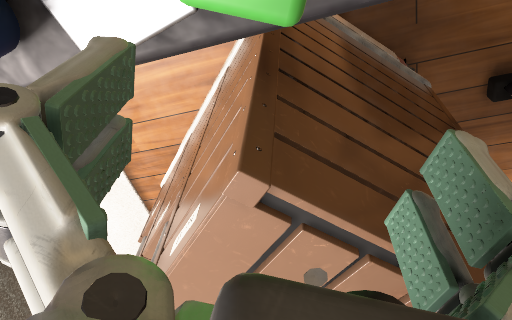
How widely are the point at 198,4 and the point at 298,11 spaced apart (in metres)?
0.060

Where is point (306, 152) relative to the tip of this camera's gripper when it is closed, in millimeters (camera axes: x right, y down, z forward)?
(41, -1, 208)

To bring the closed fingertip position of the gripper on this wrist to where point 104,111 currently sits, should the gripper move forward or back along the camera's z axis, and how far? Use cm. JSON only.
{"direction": "back", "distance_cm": 3.0}

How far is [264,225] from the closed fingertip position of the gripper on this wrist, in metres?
0.168

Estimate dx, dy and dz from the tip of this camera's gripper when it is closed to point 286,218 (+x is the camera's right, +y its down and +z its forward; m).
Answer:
(0.017, 0.055, 0.156)

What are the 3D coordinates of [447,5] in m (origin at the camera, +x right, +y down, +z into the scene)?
(0.525, -0.423, 0.958)

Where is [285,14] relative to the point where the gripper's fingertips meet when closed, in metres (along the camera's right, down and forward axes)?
(0.009, -0.080, 0.072)

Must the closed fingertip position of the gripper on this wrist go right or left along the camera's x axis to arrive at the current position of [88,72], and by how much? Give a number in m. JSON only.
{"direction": "left", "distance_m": 0.053}

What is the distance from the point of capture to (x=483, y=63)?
3.427 feet

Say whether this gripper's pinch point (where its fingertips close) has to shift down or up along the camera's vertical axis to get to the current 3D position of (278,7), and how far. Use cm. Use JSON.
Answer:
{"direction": "up", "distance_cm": 8.4}

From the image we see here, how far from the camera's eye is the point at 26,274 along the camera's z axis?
0.275 feet

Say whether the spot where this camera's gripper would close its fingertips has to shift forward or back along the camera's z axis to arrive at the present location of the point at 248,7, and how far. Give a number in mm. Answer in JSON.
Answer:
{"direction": "forward", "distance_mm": 71}

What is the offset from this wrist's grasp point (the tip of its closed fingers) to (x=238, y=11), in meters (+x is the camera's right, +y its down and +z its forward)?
(-0.019, -0.083, 0.074)

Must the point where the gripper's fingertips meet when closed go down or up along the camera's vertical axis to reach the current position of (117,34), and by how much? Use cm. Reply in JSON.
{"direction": "up", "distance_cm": 10.6}

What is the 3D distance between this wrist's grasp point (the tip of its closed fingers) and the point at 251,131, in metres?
0.170

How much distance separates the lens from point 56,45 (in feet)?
1.098

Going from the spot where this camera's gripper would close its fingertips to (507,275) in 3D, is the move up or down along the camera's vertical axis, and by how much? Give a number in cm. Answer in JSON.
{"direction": "down", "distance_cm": 3.0}

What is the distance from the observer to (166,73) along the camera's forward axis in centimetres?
114.2
